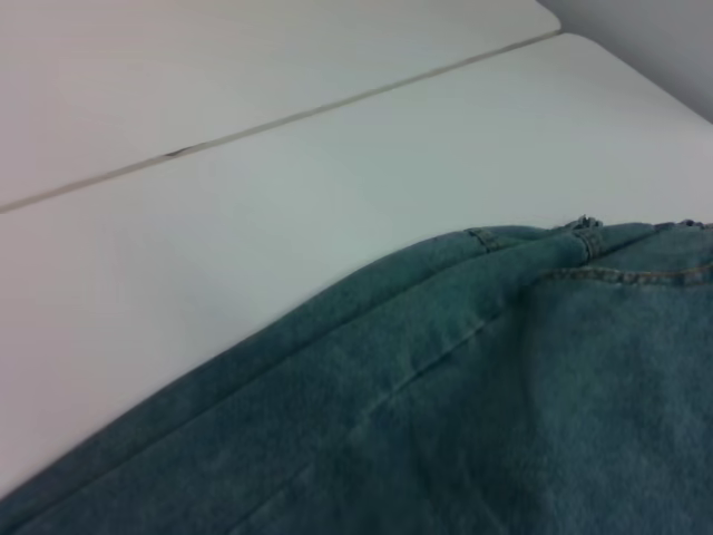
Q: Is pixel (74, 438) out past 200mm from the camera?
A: yes
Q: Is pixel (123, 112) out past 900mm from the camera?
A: no
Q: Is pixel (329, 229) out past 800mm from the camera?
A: no
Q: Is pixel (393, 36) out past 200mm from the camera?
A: yes
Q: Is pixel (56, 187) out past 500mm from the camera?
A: no
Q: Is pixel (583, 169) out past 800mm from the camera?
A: no
